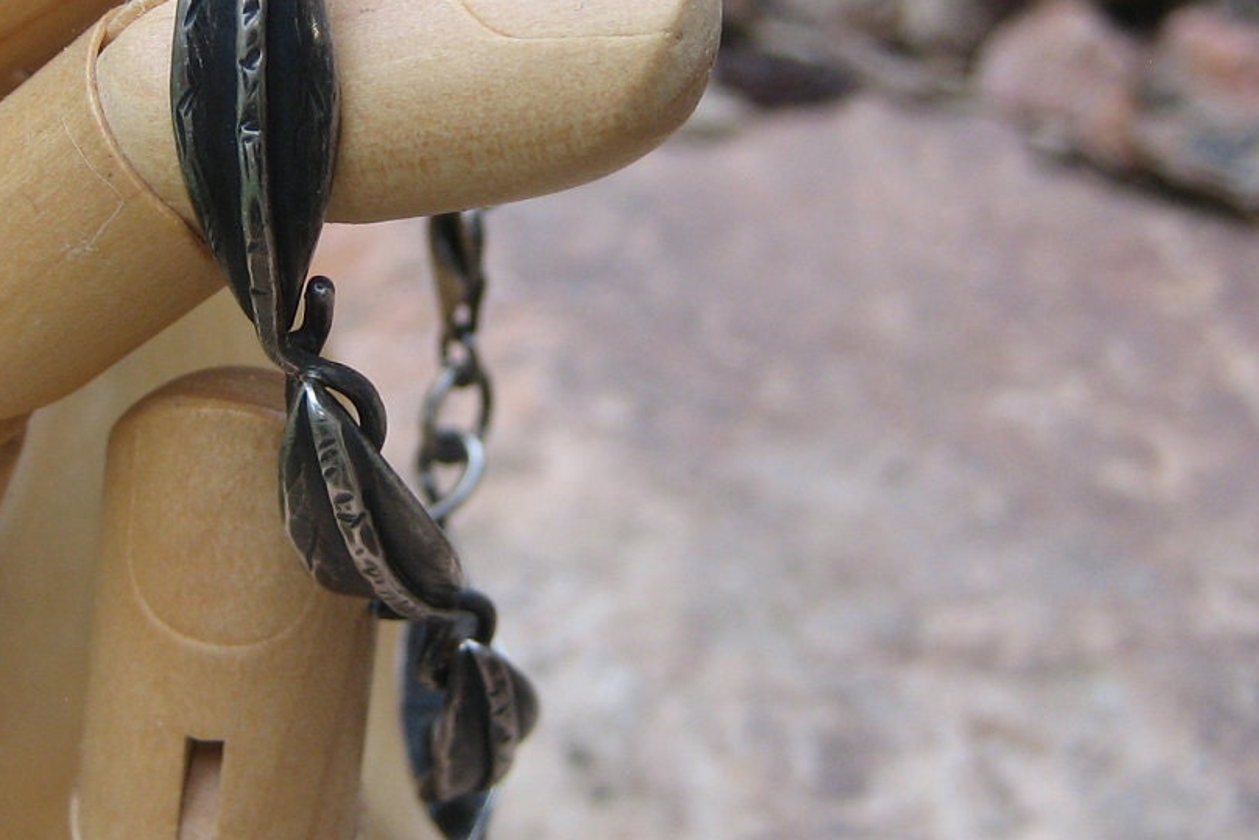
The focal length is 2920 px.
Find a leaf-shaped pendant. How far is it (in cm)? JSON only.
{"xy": [254, 80], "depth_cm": 20.1}
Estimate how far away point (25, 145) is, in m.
0.212
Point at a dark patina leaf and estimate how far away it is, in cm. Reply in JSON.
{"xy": [362, 515], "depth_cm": 21.9}
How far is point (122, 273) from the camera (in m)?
0.213
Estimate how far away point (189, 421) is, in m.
0.227
